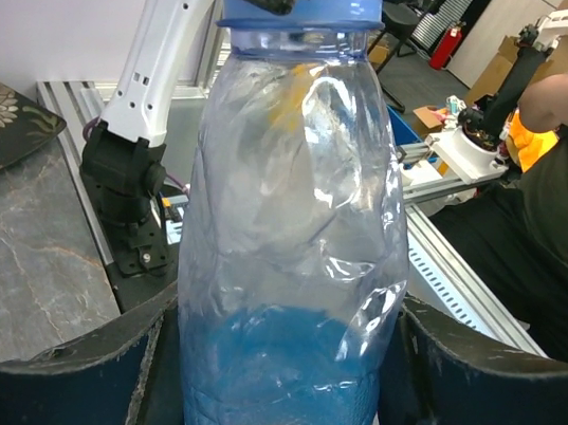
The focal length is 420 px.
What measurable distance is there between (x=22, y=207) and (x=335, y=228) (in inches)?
22.27

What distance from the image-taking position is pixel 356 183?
0.270 feet

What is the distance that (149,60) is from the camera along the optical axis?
42.6cm

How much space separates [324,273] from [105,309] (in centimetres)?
46.5

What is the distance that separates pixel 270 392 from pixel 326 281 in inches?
1.02

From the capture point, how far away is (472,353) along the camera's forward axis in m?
0.069

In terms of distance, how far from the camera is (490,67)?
318.7 centimetres

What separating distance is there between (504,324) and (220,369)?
751mm

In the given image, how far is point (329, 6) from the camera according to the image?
0.074m

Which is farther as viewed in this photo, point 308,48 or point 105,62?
point 105,62

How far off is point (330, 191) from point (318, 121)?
0.014m

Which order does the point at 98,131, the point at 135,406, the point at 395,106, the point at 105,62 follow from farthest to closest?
the point at 395,106, the point at 105,62, the point at 98,131, the point at 135,406

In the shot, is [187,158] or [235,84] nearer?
[235,84]

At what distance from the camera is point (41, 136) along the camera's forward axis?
23.63 inches

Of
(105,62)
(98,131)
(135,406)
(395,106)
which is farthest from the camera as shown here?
(395,106)

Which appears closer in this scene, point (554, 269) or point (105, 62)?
point (105, 62)

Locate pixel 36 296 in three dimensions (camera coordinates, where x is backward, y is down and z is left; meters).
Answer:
(-0.463, 0.094, 0.277)

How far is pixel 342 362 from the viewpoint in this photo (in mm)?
84

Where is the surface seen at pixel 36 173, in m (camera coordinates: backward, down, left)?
(-0.573, -0.053, 0.341)

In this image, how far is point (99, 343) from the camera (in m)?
0.077

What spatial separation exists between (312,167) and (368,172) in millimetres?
12

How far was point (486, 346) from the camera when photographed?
0.245 ft

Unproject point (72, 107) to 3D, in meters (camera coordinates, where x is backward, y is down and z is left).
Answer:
(-0.684, -0.173, 0.348)
